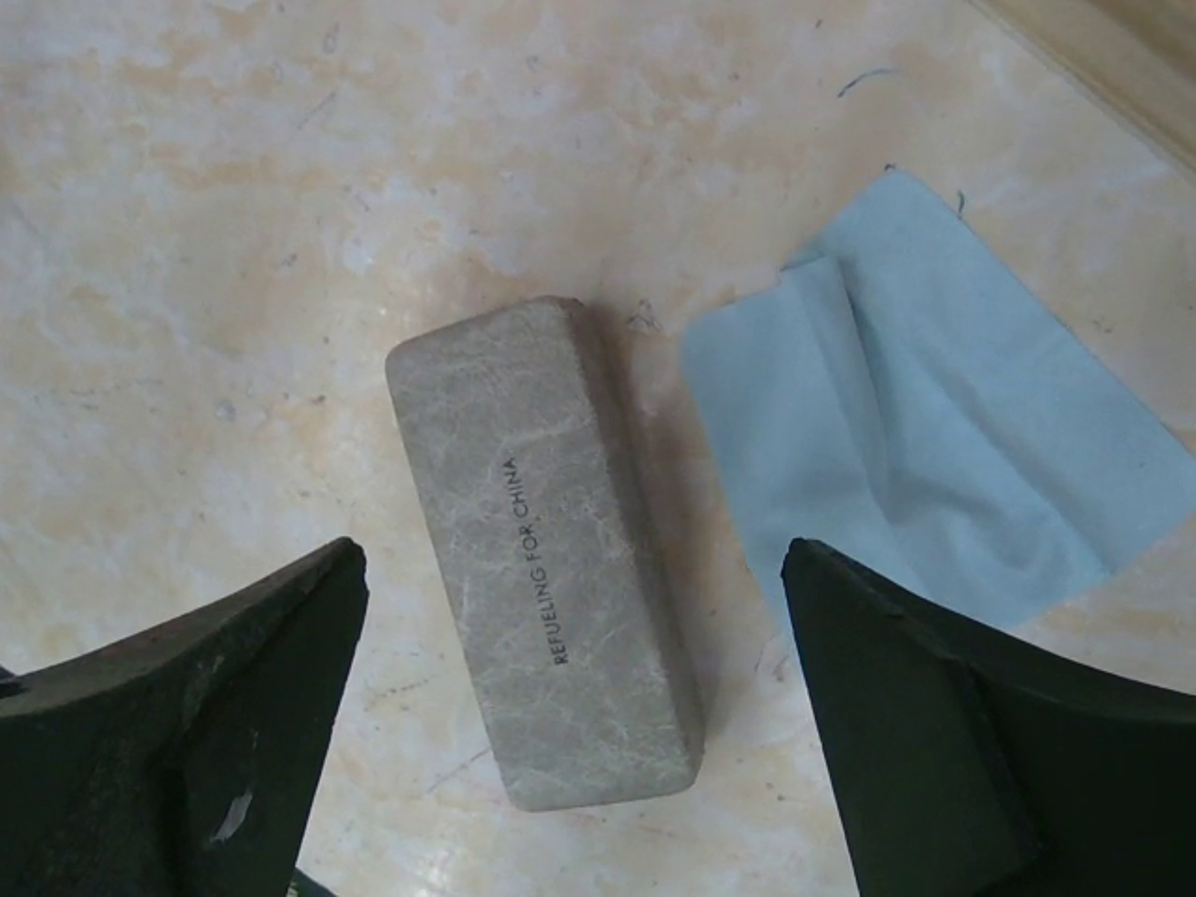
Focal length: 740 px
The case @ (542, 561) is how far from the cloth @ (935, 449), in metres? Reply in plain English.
The cloth @ (935, 449) and the case @ (542, 561) sit about 0.127 m from each other.
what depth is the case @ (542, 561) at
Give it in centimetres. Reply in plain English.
The depth of the case @ (542, 561) is 22.7 cm.
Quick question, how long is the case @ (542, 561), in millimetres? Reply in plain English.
Based on the photo, the length of the case @ (542, 561) is estimated at 158 mm.
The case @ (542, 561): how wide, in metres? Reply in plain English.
The physical width of the case @ (542, 561) comes out to 0.069 m.
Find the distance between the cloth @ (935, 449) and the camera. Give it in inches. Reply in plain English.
From the viewpoint of this photo, the cloth @ (935, 449) is 9.0 in away.
